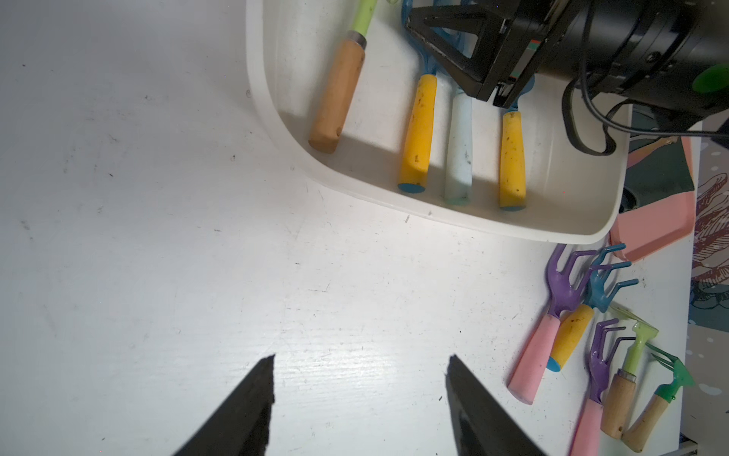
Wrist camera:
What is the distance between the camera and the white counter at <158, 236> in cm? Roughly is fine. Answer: 17 centimeters
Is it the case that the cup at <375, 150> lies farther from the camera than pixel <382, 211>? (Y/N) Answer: no cup in view
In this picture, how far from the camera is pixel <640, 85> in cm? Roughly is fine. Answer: 16 centimeters
